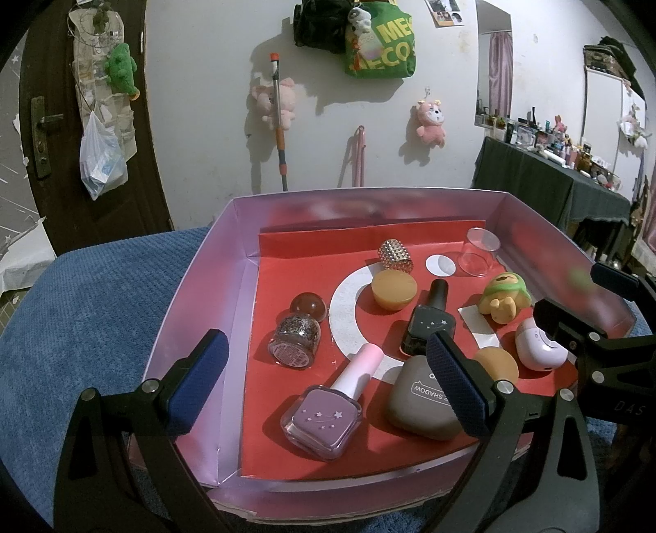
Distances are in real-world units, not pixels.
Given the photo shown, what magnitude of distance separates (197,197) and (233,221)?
3.968 feet

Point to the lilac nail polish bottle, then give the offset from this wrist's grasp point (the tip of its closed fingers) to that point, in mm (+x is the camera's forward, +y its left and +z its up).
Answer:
[323,410], offset (-19, 1, -40)

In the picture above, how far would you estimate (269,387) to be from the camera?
0.144 m

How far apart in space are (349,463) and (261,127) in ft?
4.082

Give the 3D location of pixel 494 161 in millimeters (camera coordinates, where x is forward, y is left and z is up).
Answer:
(1105, -941, 558)

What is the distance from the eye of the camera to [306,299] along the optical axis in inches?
7.00

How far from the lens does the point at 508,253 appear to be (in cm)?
24.8

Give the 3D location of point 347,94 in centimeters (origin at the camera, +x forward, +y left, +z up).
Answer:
(99.9, -9.9, 78.1)

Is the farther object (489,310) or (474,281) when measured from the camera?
(474,281)

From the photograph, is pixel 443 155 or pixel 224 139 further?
pixel 443 155

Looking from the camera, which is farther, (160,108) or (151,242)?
(160,108)

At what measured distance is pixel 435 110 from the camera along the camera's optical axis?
986 millimetres

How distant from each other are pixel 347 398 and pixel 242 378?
73 mm

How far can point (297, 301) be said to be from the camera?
176mm

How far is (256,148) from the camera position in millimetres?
1110

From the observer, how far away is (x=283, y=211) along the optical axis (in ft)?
0.761

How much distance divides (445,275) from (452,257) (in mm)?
32

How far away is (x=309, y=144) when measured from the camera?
113.1cm
